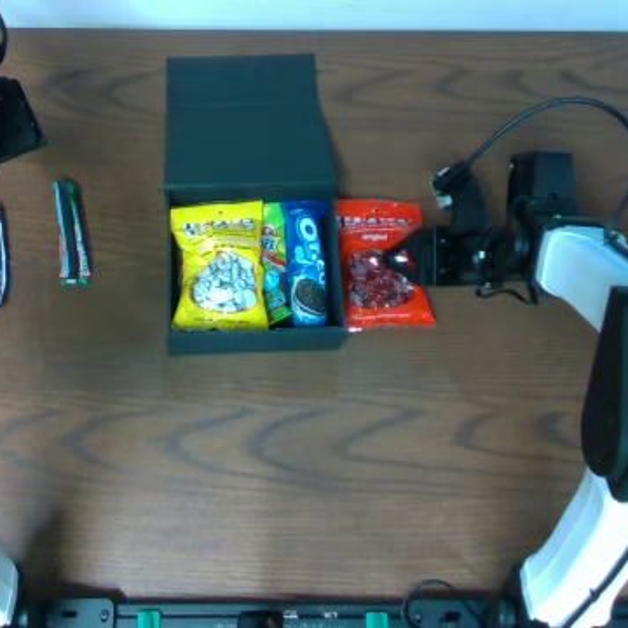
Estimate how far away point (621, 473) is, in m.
0.509
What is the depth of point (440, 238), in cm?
84.3
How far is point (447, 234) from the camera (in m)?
0.850
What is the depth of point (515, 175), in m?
0.803
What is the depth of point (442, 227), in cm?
84.4
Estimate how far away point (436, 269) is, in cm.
84.3
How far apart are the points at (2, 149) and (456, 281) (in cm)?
48.5
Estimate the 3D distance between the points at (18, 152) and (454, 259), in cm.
45.9
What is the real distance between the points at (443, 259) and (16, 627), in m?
0.548
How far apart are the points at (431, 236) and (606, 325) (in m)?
0.335
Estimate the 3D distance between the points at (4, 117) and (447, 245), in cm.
46.6
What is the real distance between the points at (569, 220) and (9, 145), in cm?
51.4
